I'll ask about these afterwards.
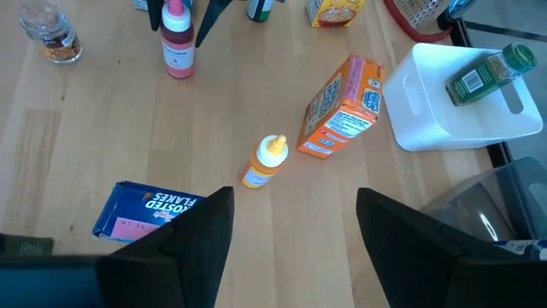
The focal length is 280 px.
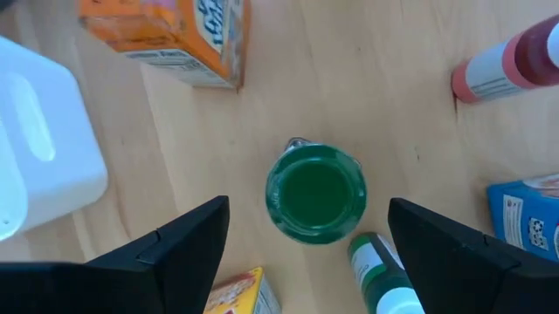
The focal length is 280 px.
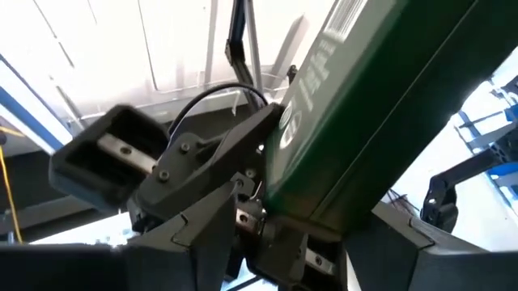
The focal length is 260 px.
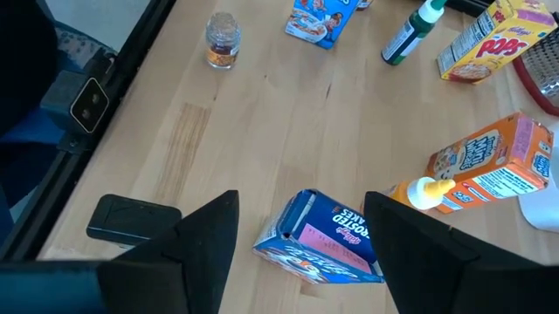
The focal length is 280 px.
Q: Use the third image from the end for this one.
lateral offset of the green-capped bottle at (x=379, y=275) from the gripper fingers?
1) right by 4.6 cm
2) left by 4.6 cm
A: 1
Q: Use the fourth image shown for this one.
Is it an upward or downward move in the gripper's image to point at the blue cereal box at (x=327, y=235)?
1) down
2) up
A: 1
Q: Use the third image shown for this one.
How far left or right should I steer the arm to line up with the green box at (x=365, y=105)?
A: right by 1.4 cm
